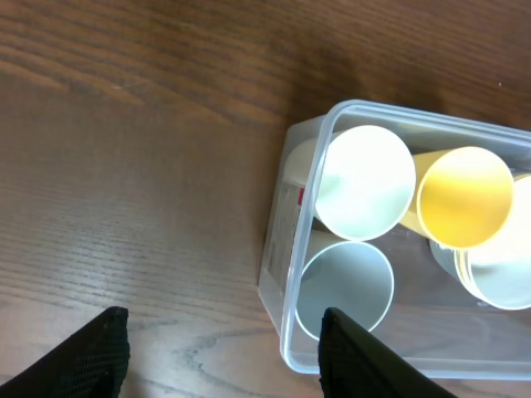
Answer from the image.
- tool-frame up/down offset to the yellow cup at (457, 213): Down 6 centimeters.
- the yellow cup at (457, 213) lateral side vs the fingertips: Right.
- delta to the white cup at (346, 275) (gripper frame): Right 11 centimeters, down 11 centimeters and forward 17 centimeters.
